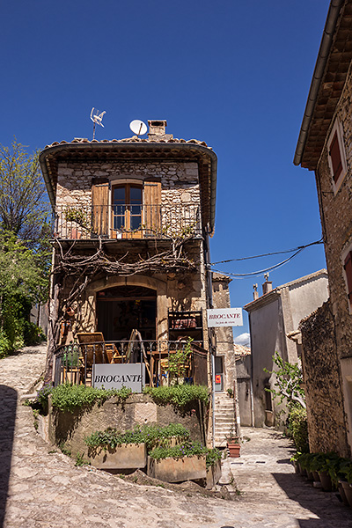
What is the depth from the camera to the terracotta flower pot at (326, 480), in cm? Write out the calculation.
Edge pixels: (323, 471), (328, 491)
Physical span across the view ≈ 36.2 cm
Span in the image = √((328 − 323)² + (491 − 471)²) = 21 px
Focal length ≈ 440 px
Depth = focal length × physical span ÷ span in the image = 440 × 36.2 ÷ 21 = 758.5 cm
